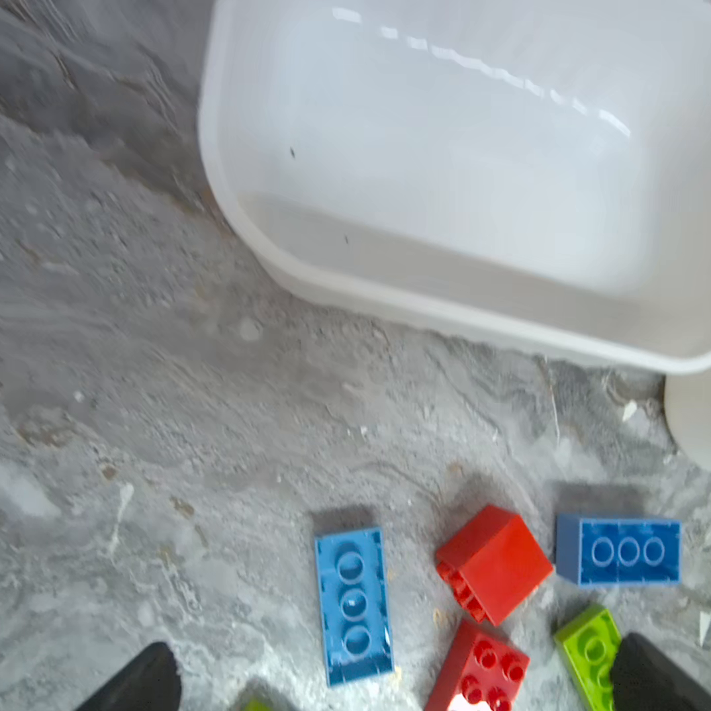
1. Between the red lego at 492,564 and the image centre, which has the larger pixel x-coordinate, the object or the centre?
the object
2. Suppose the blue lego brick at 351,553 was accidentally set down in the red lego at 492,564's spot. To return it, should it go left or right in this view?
left
